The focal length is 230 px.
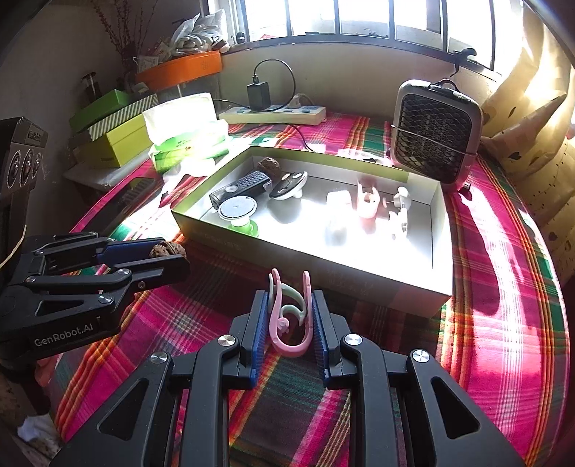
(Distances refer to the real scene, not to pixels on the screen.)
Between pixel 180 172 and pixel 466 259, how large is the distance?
0.37 m

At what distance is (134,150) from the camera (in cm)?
44.5

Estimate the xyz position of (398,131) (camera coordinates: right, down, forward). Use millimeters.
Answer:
(142, -133, 243)

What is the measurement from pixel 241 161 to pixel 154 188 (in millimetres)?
156

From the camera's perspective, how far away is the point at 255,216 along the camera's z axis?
0.23 meters

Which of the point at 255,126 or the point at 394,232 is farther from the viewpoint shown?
the point at 255,126

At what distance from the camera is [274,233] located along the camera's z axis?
8.31 inches

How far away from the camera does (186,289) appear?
176mm

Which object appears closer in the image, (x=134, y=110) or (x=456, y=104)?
(x=456, y=104)

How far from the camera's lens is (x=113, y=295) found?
3.23 inches

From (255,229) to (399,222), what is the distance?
138 millimetres

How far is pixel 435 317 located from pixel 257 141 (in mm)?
375

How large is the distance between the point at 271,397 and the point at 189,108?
0.41m

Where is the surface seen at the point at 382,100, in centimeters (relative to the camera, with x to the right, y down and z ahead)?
(24.4, -34.6, 47.1)

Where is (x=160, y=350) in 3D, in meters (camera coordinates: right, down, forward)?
(-0.098, 0.089, 0.136)

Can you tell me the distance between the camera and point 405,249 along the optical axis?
0.604 ft

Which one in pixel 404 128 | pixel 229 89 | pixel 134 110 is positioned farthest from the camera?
pixel 229 89

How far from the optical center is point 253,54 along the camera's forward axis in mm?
511

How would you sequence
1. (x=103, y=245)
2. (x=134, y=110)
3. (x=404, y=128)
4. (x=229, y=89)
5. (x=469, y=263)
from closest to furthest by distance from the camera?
(x=103, y=245), (x=469, y=263), (x=404, y=128), (x=134, y=110), (x=229, y=89)

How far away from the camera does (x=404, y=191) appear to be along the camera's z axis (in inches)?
8.00

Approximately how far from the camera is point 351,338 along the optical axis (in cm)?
7.7

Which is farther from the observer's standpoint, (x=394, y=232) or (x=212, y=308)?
(x=394, y=232)

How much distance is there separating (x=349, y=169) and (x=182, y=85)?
1.822 ft
